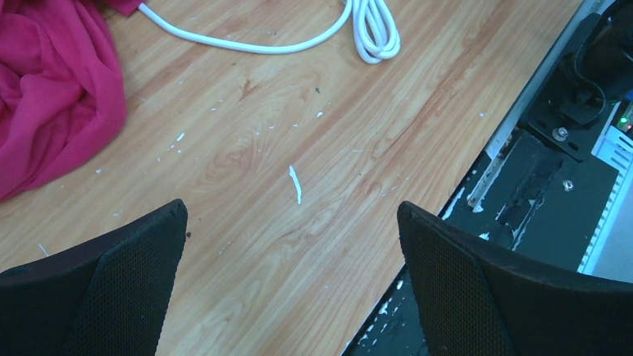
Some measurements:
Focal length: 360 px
Depth to the pink cloth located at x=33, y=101, please.
Answer:
Somewhere near 25.5 centimetres.
In this wrist-cam shot, is the pink cloth on the left or the right side of the fingers?
Answer:
Left, that's it.
